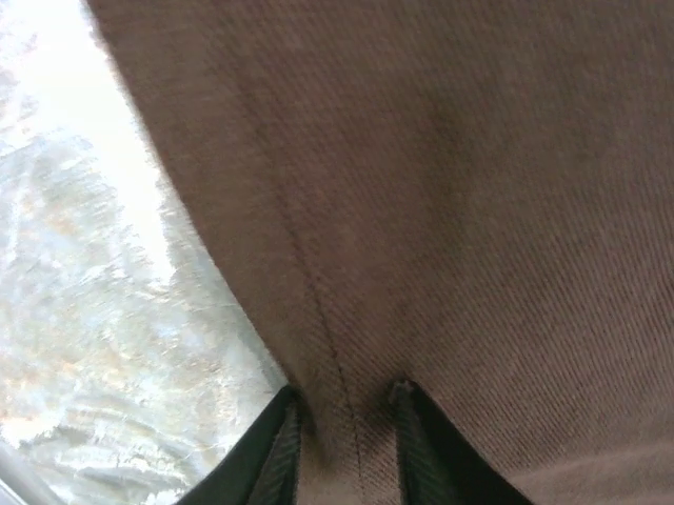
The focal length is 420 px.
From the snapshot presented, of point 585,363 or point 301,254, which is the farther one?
point 585,363

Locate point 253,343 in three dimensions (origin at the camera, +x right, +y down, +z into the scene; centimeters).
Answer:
(-1.9, 1.9, 8.7)

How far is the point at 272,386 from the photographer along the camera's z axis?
96 millimetres

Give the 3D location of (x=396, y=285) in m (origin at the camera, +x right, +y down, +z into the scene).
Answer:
(0.011, 0.006, 0.082)

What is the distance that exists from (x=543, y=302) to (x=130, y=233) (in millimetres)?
83

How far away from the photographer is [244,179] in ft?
0.23

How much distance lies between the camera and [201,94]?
0.206ft

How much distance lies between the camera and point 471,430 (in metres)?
0.10

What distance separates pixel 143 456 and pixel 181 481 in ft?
0.04

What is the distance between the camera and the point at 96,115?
63mm

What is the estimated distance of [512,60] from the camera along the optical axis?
0.07m

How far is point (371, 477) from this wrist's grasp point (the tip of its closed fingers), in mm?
22

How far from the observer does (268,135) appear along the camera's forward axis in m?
0.07

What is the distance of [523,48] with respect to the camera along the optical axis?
6.5 cm

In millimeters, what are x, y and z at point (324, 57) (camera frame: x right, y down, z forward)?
(-3, -30, 62)

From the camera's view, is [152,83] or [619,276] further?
[619,276]

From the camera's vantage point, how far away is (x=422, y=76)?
0.07m

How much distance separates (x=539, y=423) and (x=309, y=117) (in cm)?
9.2

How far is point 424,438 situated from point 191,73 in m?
0.07

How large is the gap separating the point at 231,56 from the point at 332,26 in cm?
1.5

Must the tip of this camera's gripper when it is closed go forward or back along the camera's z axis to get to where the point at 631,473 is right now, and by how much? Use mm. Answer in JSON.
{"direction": "forward", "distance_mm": 28}

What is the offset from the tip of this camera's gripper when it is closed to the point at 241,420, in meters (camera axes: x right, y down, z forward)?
(-0.026, 0.006, 0.005)

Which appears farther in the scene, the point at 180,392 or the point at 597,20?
the point at 180,392

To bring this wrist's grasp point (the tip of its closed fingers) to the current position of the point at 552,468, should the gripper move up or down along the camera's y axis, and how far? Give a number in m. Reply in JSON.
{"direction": "down", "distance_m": 0.025}

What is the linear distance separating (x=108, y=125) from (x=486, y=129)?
61mm
